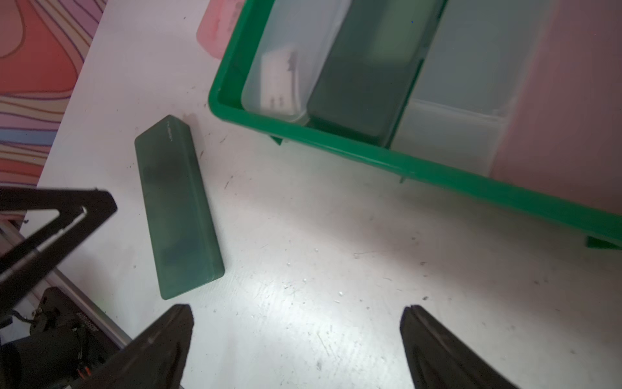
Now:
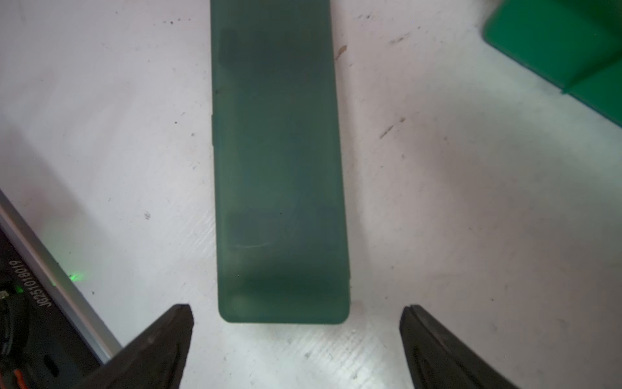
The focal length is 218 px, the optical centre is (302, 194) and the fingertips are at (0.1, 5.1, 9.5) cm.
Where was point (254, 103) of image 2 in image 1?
[162, 195]
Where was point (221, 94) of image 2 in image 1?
[147, 196]
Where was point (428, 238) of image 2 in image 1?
[253, 230]
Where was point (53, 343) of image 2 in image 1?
[102, 349]
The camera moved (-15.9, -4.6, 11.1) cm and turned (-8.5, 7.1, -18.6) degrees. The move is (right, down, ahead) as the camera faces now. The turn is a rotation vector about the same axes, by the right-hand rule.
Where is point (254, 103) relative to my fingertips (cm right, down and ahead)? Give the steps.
In image 1: (162, 195)
Lens distortion: small
With the camera's turn undone = (162, 195) rotated by (8.5, -7.1, 18.6) degrees = (130, 106)
Shift in x = 130 - 254 = -124 px
Pixels from centre = 130 - 302 = -172 px
Depth = (focal length × move right - pixels from centre × move ahead) / shift = (218 × (-15.9) - (-172) × 11.1) / (-124) = (-3466.2 - (-1909.2)) / (-124) = -1557 / (-124) = 12.6 cm
Right of the camera ≈ -2.8 cm
Down from the camera ≈ -4.9 cm
Offset = (right, down, depth) - fingertips = (-2.8, -4.9, 12.6) - (0.1, 5.1, 9.5) = (-2.9, -10.0, 3.1) cm
Between the fingers? no
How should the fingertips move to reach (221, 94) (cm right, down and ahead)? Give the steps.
In image 1: (147, 196)
Lens distortion: small
With the camera's turn undone = (147, 196) rotated by (8.5, -7.1, 18.6) degrees = (111, 101)
Shift in x = 111 - 221 = -110 px
Pixels from centre = 111 - 302 = -191 px
Depth = (focal length × move right - pixels from centre × move ahead) / shift = (218 × (-15.9) - (-191) × 11.1) / (-110) = (-3466.2 - (-2120.1)) / (-110) = -1346.1 / (-110) = 12.2 cm
Right of the camera ≈ -4.6 cm
Down from the camera ≈ -5.2 cm
Offset = (right, down, depth) - fingertips = (-4.6, -5.2, 12.2) - (0.1, 5.1, 9.5) = (-4.7, -10.3, 2.7) cm
Between the fingers? no
